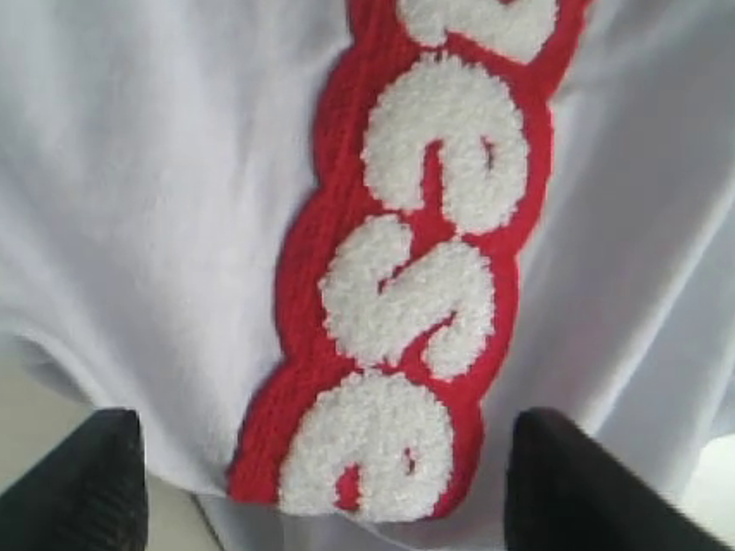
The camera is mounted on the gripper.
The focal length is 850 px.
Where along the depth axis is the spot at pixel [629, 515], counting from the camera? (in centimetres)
9.0 cm
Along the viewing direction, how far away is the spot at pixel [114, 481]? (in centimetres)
10.1 cm
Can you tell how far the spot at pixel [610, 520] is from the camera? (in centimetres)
8.9 cm
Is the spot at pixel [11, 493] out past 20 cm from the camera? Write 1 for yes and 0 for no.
0
